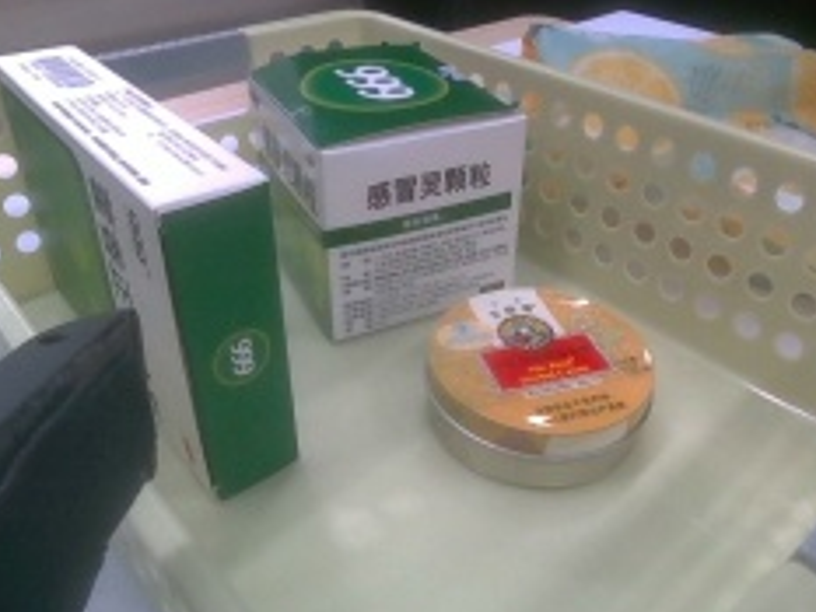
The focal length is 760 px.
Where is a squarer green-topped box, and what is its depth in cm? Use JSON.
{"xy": [390, 152], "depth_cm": 24.4}
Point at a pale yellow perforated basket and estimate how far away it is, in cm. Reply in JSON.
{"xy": [390, 582], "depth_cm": 19.6}
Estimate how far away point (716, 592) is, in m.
0.19
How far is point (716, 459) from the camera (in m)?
0.23
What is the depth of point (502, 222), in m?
0.28
